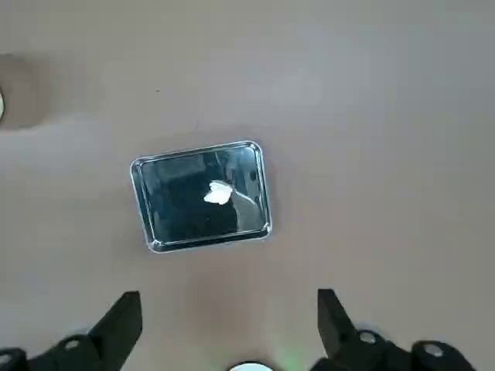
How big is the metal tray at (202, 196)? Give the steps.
Real size ≈ 26.8 cm
Edges: (138, 206), (266, 187)
Size in pixels = sqrt((266 - 138)^2 + (206 - 187)^2) = 129 px
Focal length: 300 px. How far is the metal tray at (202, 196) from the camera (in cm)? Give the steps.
Distance = focal length * real size / size in pixels = 300 * 26.8 / 129 = 62.3 cm
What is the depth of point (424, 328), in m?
0.684
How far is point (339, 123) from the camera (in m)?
0.592
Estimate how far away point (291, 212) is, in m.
0.630
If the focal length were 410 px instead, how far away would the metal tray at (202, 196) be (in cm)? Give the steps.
Distance = focal length * real size / size in pixels = 410 * 26.8 / 129 = 85.2 cm
